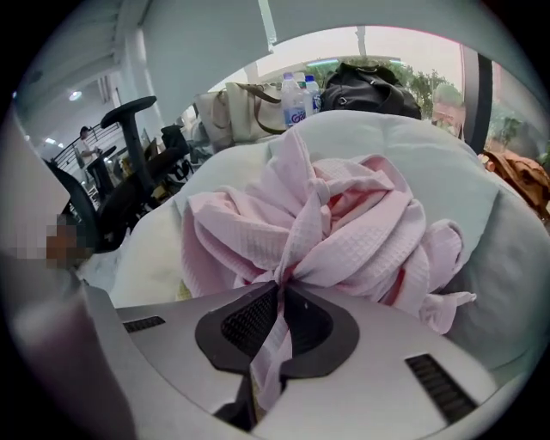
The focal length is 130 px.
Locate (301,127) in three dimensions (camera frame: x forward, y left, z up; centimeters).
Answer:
(23.2, -3.9, 18.9)

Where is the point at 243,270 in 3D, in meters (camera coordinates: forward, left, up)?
(0.120, 0.038, -0.050)

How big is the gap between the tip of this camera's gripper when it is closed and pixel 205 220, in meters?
0.087

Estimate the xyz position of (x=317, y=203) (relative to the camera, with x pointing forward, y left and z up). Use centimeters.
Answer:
(10.6, -3.0, 1.4)

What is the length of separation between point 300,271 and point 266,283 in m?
0.029

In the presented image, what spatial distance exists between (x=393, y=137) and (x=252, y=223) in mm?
264

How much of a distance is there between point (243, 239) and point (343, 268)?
0.282ft

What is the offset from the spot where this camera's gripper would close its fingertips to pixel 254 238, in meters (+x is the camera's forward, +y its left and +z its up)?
(0.005, 0.017, 0.037)

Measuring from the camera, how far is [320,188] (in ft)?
0.348

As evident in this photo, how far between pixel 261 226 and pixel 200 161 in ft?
2.813

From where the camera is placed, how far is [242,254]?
11.4 centimetres

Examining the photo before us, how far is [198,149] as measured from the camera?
585 mm

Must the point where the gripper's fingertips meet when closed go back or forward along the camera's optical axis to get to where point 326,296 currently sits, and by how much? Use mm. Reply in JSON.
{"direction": "back", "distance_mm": 30}

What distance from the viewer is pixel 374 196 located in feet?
0.388

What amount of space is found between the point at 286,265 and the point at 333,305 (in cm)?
4.6

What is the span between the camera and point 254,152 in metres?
0.262

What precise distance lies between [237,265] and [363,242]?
11.6cm

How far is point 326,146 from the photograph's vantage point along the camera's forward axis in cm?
19.9

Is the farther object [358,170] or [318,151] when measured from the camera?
[318,151]

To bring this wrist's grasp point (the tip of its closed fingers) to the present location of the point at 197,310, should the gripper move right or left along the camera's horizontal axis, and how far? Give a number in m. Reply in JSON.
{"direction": "left", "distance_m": 0.040}

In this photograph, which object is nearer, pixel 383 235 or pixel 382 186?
pixel 383 235

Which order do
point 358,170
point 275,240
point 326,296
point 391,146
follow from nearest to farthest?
1. point 326,296
2. point 275,240
3. point 358,170
4. point 391,146

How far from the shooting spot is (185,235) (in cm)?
13.0

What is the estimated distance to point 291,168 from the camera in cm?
13.9

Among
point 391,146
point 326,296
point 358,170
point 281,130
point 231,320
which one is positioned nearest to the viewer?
point 231,320

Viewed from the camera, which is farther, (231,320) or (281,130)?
(281,130)

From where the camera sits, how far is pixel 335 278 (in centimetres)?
9.2
